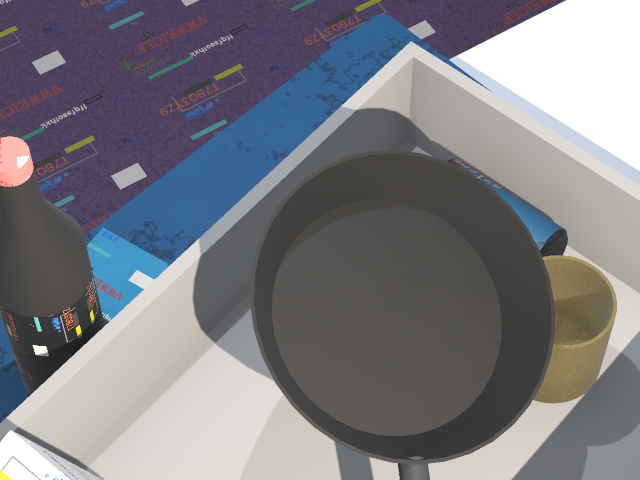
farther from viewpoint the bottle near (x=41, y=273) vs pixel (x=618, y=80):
pixel (x=618, y=80)
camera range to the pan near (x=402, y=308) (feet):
4.0
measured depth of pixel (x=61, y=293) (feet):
3.8
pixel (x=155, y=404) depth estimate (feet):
4.3
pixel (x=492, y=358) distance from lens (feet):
4.1
